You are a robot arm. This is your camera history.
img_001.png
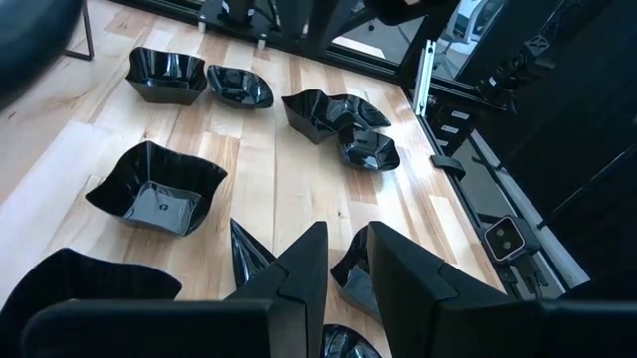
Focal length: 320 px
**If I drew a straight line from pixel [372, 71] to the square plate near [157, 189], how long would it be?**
0.52m

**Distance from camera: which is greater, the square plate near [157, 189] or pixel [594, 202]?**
pixel [594, 202]

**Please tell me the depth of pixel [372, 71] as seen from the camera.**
0.68m

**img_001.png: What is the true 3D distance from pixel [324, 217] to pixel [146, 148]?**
0.19m

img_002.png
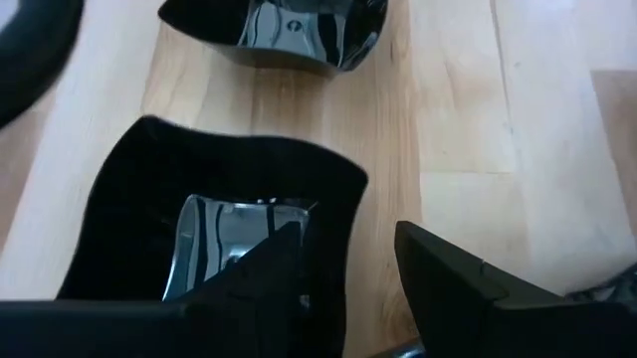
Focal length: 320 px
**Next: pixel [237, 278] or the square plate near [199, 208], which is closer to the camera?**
pixel [237, 278]

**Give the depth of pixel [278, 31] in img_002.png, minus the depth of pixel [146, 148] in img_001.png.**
-0.13m

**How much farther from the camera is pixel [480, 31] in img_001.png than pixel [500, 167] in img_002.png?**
2.69m

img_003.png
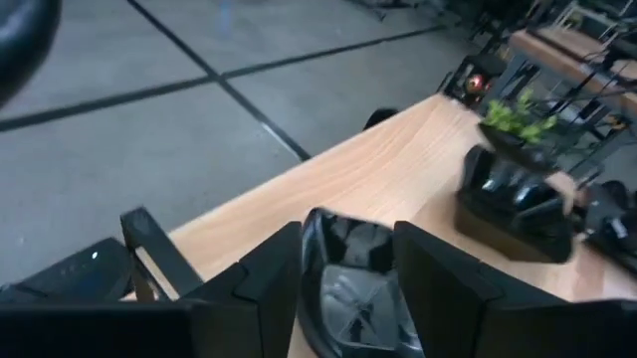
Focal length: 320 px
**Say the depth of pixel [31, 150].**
1.28m

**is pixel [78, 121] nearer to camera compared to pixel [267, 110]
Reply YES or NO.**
YES

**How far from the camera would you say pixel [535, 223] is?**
0.26m

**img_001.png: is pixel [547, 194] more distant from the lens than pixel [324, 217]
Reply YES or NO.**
YES

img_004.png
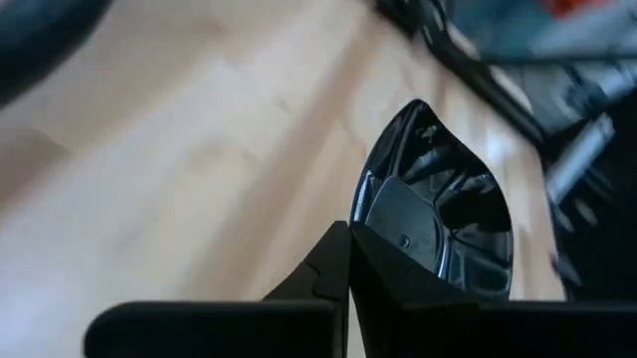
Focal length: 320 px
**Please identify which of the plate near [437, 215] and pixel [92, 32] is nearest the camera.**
the plate near [437, 215]

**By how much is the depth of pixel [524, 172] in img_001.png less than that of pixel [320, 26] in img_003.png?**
0.93m

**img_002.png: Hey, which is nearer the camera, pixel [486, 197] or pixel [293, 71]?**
pixel [486, 197]

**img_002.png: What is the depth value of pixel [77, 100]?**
0.16m

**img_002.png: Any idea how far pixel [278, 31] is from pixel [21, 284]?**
0.16m

